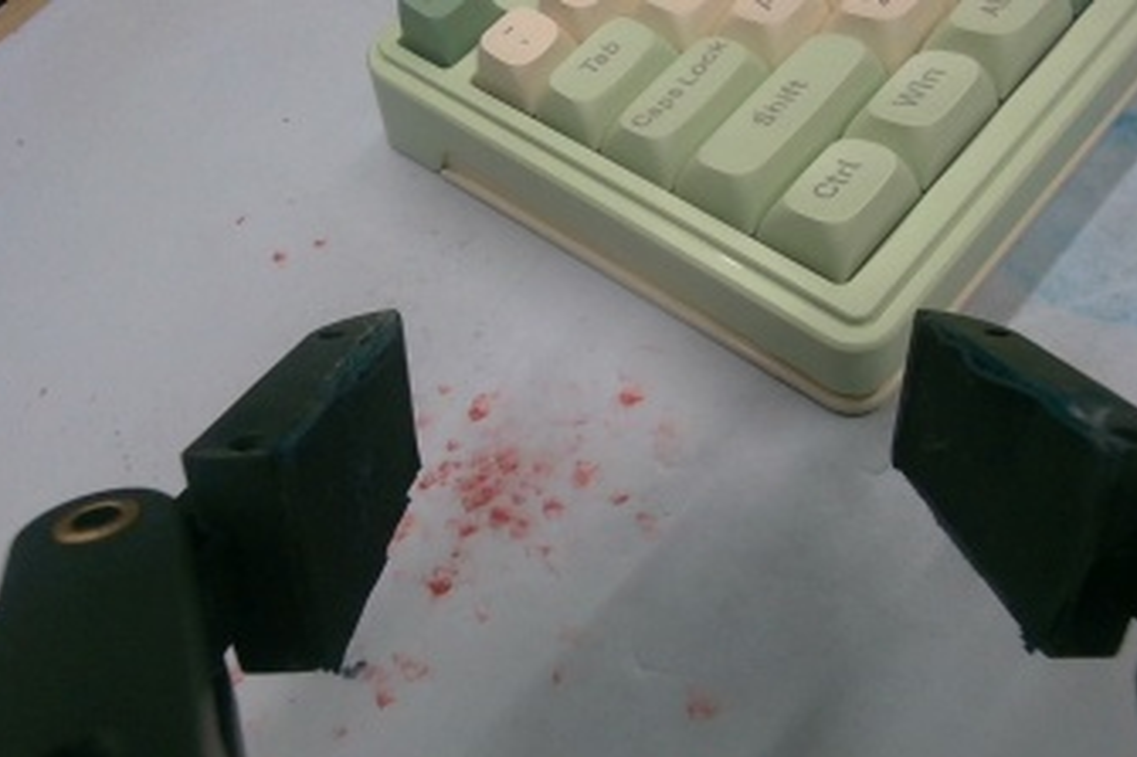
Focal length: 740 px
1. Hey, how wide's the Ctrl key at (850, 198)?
The Ctrl key at (850, 198) measures 0.023 metres across.
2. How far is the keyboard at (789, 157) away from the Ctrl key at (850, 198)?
The direct distance between the keyboard at (789, 157) and the Ctrl key at (850, 198) works out to 0.015 metres.
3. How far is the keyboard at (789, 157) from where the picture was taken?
Measured from the camera, the keyboard at (789, 157) is 0.126 metres away.
